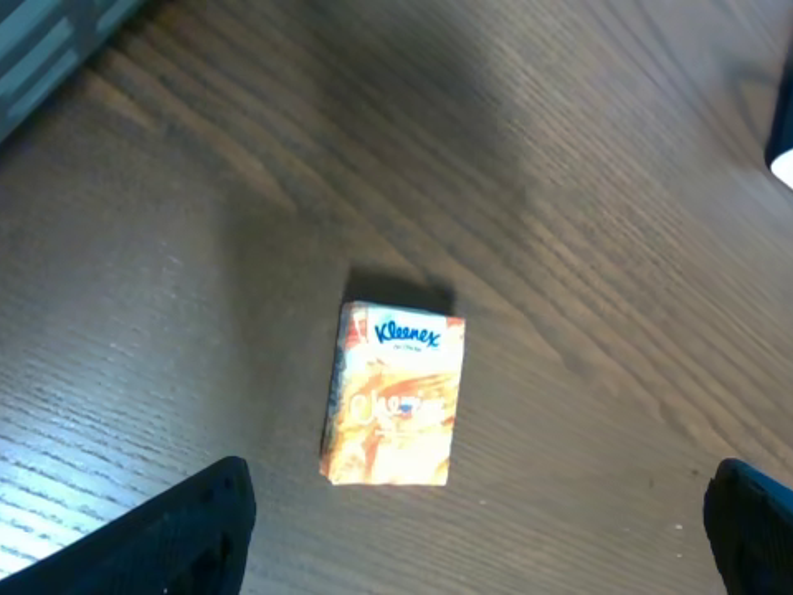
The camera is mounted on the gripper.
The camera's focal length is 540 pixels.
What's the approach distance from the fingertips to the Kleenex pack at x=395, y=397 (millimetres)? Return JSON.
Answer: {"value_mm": 113}
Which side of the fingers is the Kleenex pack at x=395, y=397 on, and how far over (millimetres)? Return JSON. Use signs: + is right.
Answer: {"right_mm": -32}
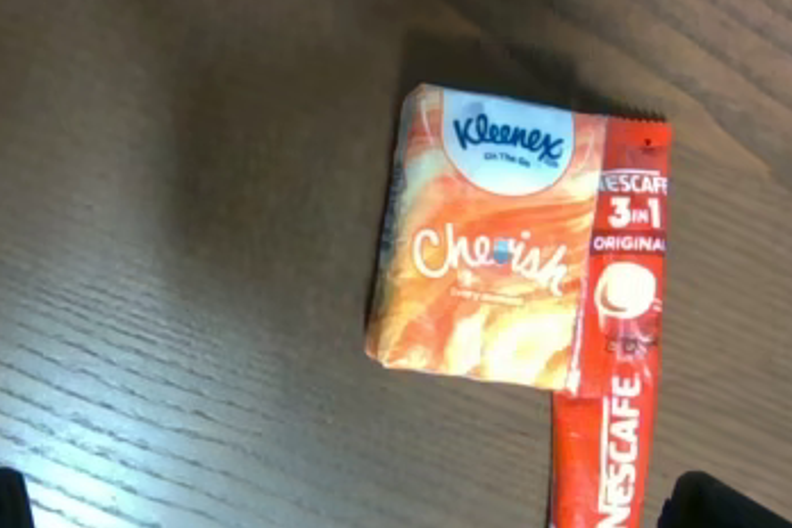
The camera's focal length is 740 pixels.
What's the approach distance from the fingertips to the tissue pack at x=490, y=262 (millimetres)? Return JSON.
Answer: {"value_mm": 98}
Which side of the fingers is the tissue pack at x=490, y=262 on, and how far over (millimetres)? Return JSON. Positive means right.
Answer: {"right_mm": 39}
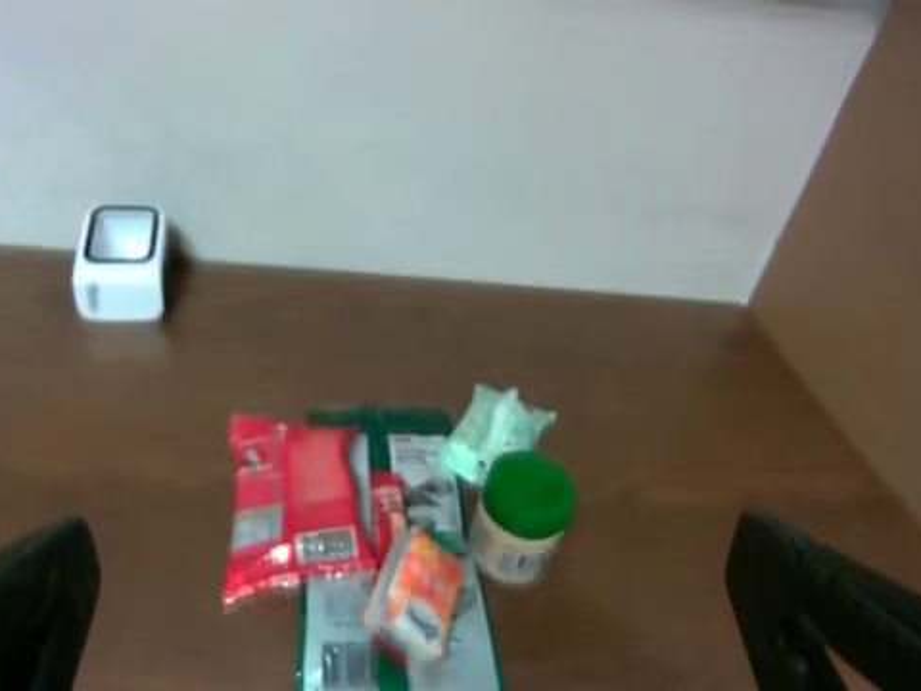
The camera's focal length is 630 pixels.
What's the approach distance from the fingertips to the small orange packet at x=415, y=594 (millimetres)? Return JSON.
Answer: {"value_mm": 238}
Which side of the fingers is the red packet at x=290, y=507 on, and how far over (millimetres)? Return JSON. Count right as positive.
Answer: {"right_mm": -90}
